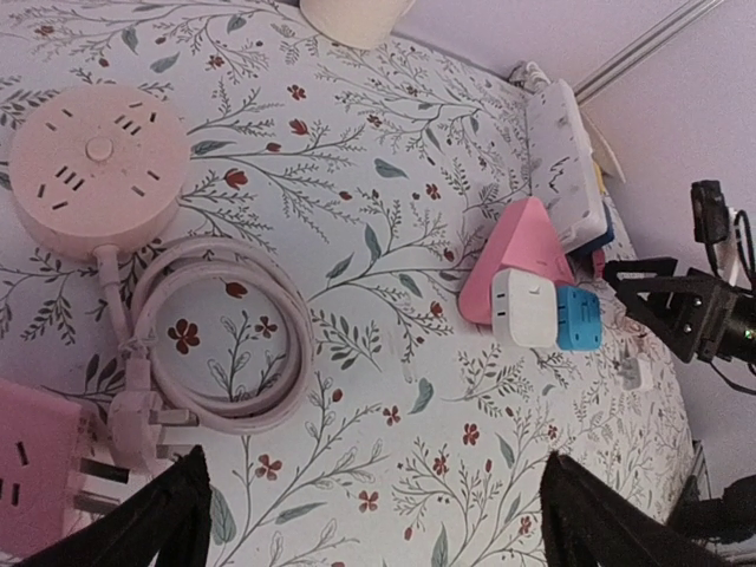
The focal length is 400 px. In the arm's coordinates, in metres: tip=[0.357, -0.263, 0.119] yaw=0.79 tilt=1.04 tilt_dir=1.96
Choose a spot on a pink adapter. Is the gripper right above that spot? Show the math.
Pink adapter: at (523, 241)
Spot straight below the gripper: (250, 470)
Error right in the picture ≈ 0.189 m
Error up in the picture ≈ 0.173 m
Picture right, in the arm's axes = (cos(yaw), sin(yaw)) = (cos(0.79), sin(0.79)) = (0.704, 0.710)
Picture up, in the arm's axes = (-sin(yaw), cos(yaw)) = (-0.710, 0.704)
Move = error right · picture right + error up · picture up = 0.189 · (0.704, 0.710) + 0.173 · (-0.710, 0.704) = (0.010, 0.256) m
Target = tip + move = (0.357, -0.263) + (0.010, 0.256) = (0.367, -0.007) m
Length of the move = √(0.010² + 0.256²) = 0.256 m
Lined up (within 0.02 m)? 0.256 ≥ 0.02, so no
